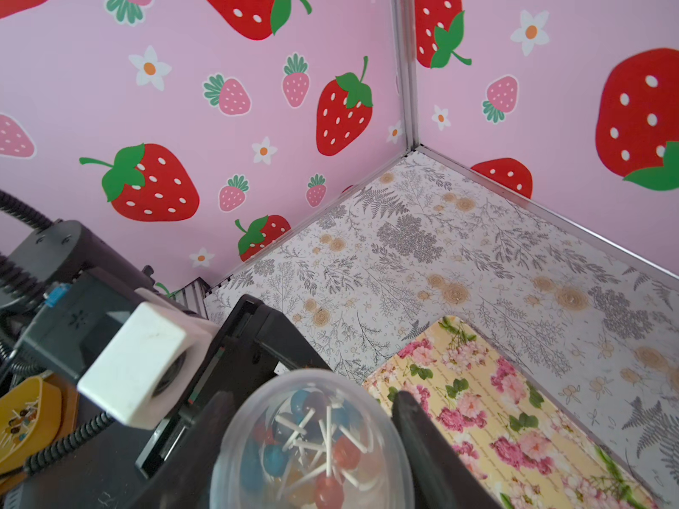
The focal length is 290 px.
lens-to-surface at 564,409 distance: 434 mm
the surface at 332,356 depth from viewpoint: 554 mm
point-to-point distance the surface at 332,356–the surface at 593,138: 560 mm
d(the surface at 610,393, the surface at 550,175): 365 mm
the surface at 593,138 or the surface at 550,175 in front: the surface at 593,138
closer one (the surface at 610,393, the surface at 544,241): the surface at 610,393
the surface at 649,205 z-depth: 494 mm
